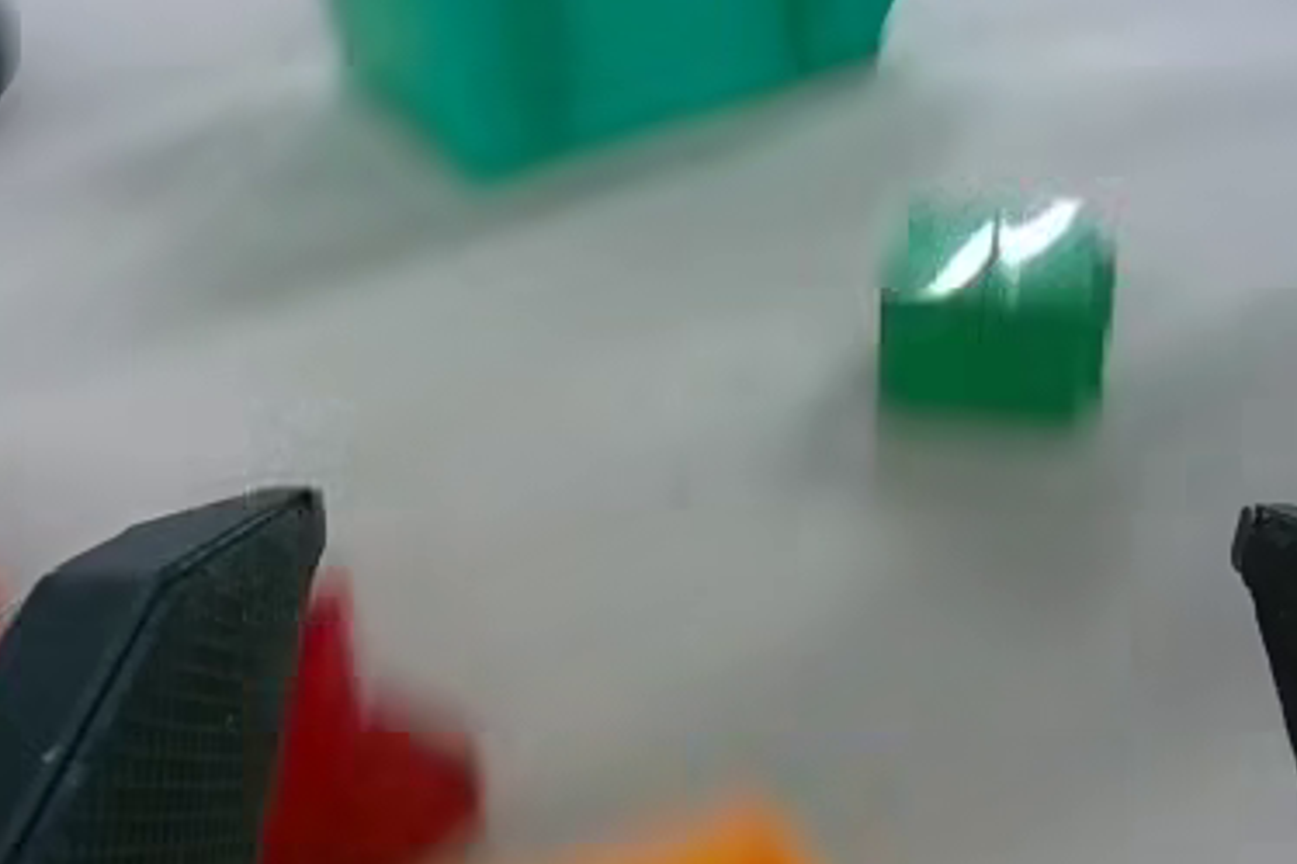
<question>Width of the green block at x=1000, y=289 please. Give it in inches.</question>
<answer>around 1.6 in</answer>
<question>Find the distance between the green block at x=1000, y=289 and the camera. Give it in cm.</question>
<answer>around 25.0 cm</answer>
